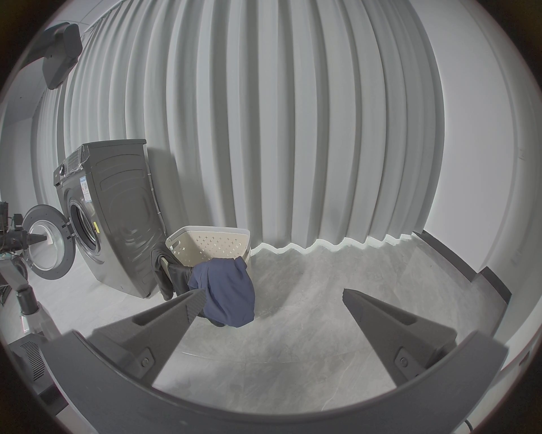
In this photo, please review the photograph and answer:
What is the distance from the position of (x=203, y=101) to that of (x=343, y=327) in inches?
54.92

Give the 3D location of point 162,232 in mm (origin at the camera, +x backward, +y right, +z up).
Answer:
(-837, -718, -102)

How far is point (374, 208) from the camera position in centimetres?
93.1

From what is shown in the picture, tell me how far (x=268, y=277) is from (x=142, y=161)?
1003 millimetres

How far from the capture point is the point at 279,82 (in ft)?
2.058

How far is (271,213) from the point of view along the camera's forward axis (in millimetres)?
985

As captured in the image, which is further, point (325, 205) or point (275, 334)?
point (325, 205)

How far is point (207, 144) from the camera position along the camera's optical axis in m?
0.792

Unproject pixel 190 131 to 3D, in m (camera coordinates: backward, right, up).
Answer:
(-0.772, -0.501, 0.533)

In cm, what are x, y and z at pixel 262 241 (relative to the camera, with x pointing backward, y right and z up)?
(-113.4, -7.0, -19.3)

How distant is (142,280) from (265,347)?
28.74 inches

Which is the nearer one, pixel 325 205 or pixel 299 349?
pixel 299 349

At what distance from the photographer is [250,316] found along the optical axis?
468mm

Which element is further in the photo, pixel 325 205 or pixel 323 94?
pixel 325 205

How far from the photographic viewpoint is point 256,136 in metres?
0.813

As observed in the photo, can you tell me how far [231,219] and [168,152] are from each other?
640mm

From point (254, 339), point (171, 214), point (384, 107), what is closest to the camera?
point (254, 339)

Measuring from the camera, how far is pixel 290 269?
2.903 ft

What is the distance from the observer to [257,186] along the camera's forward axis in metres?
0.934

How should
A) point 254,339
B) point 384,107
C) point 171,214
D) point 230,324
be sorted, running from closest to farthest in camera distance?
point 230,324, point 254,339, point 384,107, point 171,214

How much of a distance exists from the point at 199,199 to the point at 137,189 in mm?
406

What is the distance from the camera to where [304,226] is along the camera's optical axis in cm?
99.2

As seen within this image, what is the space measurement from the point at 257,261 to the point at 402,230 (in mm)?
1293
